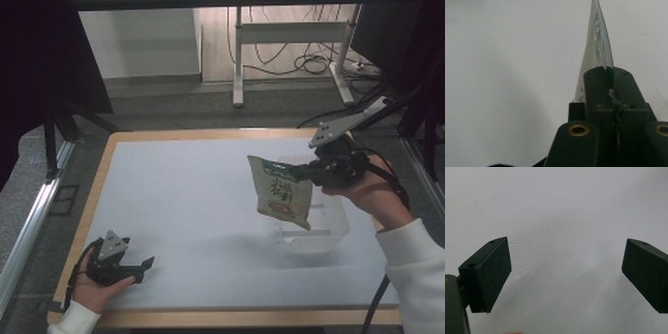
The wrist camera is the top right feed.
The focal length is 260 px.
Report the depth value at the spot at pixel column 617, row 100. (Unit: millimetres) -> It's about 88 mm away.
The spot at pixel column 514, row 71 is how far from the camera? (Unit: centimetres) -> I'd say 38.2 cm.
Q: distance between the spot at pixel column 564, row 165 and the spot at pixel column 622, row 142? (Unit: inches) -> Somewhere around 1.1 in.
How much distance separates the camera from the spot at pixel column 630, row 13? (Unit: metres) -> About 0.423 m from the camera.
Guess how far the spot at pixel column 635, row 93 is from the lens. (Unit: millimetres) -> Roughly 91 mm.
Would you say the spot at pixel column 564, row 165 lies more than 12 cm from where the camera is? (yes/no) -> no
